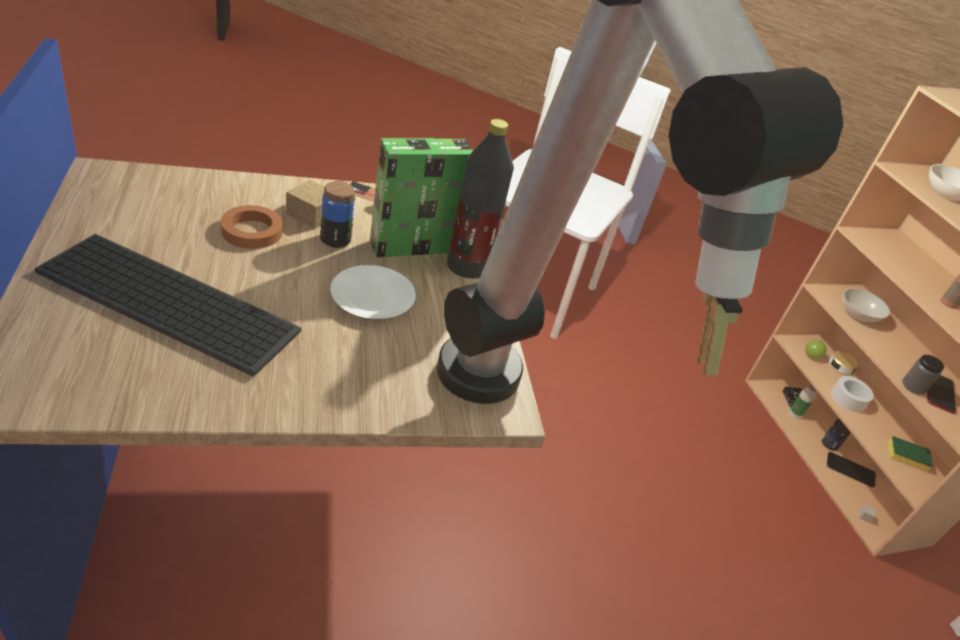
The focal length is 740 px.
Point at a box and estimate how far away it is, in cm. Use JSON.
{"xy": [305, 203], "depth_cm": 146.7}
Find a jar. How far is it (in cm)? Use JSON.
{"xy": [337, 214], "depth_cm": 140.0}
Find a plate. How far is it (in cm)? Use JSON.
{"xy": [373, 291], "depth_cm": 137.0}
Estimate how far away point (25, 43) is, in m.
3.683
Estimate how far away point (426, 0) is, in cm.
418.2
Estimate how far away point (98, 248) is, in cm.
129.7
